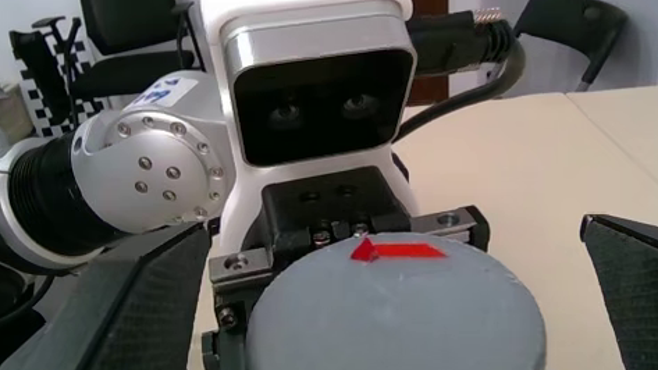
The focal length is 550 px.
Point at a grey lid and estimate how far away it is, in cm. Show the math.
Pixel: (397, 367)
Opposite edges: (249, 358), (544, 358)
Span in pixels = 544 − 249 = 295 px
Real span ≈ 4.8 cm
Depth = focal length × real span ÷ span in pixels = 550 × 4.8 ÷ 295 = 8.9 cm
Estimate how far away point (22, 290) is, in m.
0.270
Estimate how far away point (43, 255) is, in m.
0.256
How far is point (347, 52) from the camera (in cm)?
12.6
